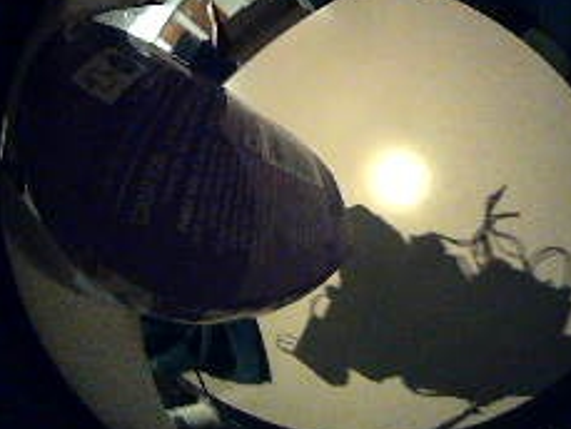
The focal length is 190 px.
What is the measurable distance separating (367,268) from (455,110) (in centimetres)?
19.1

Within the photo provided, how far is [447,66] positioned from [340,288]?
0.29 m

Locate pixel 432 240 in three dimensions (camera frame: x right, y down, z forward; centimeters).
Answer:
(12.6, 2.9, 13.3)

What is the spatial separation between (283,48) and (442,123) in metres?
0.42

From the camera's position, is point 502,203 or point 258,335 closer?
point 502,203

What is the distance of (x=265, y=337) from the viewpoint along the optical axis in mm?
249

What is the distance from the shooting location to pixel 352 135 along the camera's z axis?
19.7 centimetres

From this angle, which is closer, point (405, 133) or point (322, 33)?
point (405, 133)

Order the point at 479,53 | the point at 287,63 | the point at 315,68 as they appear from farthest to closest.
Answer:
the point at 287,63, the point at 315,68, the point at 479,53

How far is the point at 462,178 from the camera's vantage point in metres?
0.12

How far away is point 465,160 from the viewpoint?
0.374ft

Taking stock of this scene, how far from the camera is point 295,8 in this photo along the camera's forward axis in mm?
1870

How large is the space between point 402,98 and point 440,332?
253mm

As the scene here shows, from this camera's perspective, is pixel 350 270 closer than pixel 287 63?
Yes

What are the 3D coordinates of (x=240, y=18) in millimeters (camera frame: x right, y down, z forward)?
(-1241, -3665, 2472)

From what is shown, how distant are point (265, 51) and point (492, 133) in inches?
21.85

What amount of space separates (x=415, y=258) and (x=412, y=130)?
131 mm

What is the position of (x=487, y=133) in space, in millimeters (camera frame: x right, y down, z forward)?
(189, -70, 96)

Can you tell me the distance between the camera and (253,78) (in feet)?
1.29

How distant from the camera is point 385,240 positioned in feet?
0.53

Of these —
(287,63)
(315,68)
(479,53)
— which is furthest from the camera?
(287,63)

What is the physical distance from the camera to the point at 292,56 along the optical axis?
12.22 inches

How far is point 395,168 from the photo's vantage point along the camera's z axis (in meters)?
0.16
